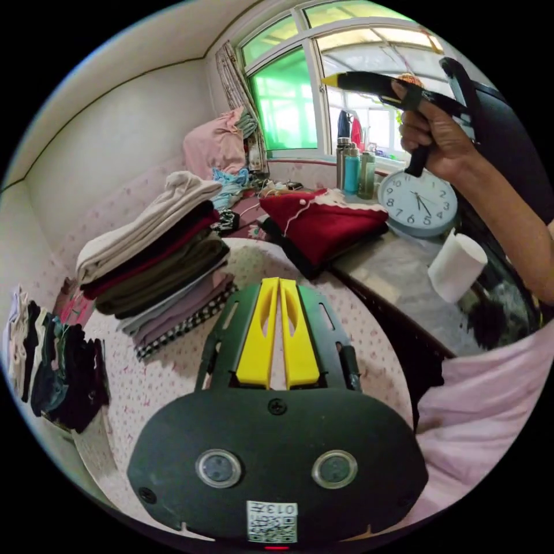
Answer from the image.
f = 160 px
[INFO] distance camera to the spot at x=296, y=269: 566 mm
